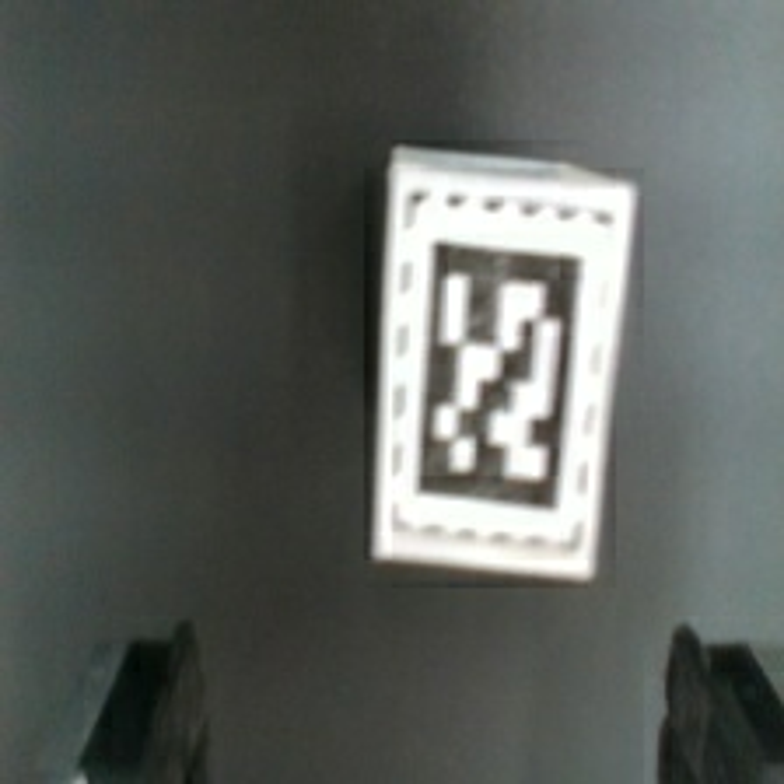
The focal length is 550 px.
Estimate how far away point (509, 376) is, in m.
0.07
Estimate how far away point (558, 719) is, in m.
0.12
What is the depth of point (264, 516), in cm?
11.1
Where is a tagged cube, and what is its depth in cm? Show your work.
Pixel: (505, 278)
Edges: (381, 352), (615, 377)
Span in the image = √((615 - 381)² + (377 - 352)²) = 235 px
Real span ≈ 3.1 cm
Distance from the camera = focal length · real span / span in the image = 550 · 3.1 / 235 = 7.3 cm
